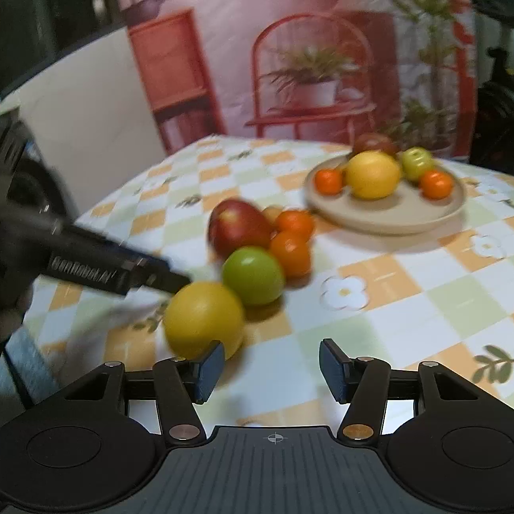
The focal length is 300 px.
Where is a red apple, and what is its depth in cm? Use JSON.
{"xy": [236, 223], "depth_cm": 24.9}
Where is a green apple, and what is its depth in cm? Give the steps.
Position in the image: (251, 272)
Opposite edges: (232, 253), (276, 298)
Span in the image = sqrt((276 - 232)^2 + (298 - 253)^2) = 63 px
Real span: about 4.9 cm
Depth = focal length * real span / span in the image = 300 * 4.9 / 63 = 23.3 cm
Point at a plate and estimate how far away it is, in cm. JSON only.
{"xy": [405, 211], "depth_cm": 29.9}
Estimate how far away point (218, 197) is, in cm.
40.9
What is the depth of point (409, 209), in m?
0.302
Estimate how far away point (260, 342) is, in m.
0.218
